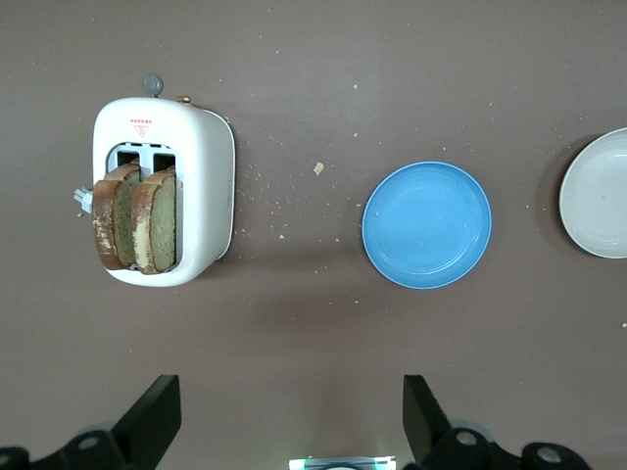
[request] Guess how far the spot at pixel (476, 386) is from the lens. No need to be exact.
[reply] Approximately 661 millimeters
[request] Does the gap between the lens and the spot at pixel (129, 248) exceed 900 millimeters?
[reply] No
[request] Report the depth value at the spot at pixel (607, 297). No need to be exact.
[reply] Approximately 623 millimeters
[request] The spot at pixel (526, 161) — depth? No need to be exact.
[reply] Approximately 579 millimeters
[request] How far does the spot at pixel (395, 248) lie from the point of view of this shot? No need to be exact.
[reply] Approximately 605 millimeters
